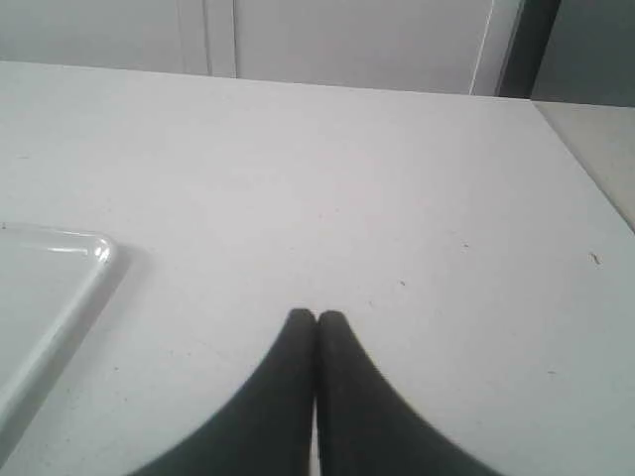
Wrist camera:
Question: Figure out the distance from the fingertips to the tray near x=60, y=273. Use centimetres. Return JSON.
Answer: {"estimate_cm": 31.0}

